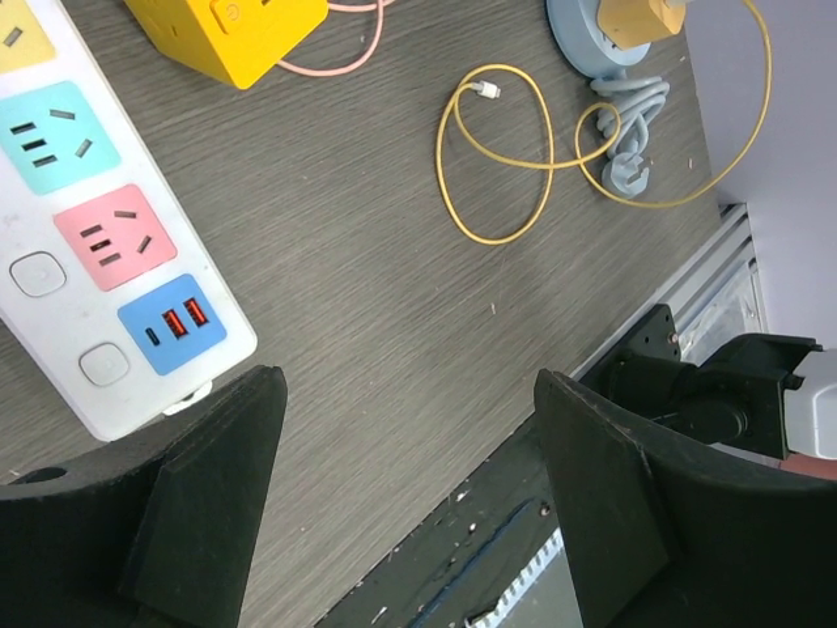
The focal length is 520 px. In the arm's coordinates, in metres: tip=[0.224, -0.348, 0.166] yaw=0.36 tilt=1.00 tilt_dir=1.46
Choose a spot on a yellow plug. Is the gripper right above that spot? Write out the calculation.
Yellow plug: pixel (632, 22)
Where the gripper would land: (244, 344)
Offset right in the image ~ 0.249 m
Offset up in the image ~ 0.219 m
Image right, in the arm's axes = (cos(yaw), sin(yaw)) = (cos(0.36), sin(0.36)) = (0.936, 0.352)
Image up, in the arm's axes = (-sin(yaw), cos(yaw)) = (-0.352, 0.936)
Move = offset right * image right + offset up * image up = 0.249 * (0.936, 0.352) + 0.219 * (-0.352, 0.936) = (0.156, 0.293) m
Target = tip + move = (0.224, -0.348) + (0.156, 0.293) = (0.380, -0.055) m
Distance to move = sqrt(0.156**2 + 0.293**2) = 0.332 m
Lined up (within 0.02 m)? 0.332 >= 0.02, so no
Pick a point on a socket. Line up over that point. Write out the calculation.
Socket: pixel (56, 143)
Where the gripper would land: (244, 344)
Offset right in the image ~ -0.081 m
Offset up in the image ~ 0.082 m
Image right, in the arm's axes = (cos(yaw), sin(yaw)) = (cos(0.36), sin(0.36)) = (0.936, 0.352)
Image up, in the arm's axes = (-sin(yaw), cos(yaw)) = (-0.352, 0.936)
Move = offset right * image right + offset up * image up = -0.081 * (0.936, 0.352) + 0.082 * (-0.352, 0.936) = (-0.105, 0.048) m
Target = tip + move = (0.224, -0.348) + (-0.105, 0.048) = (0.119, -0.300) m
Distance to move = sqrt((-0.105)**2 + 0.048**2) = 0.115 m
Lined up before the move (within 0.02 m)? 0.115 >= 0.02, so no
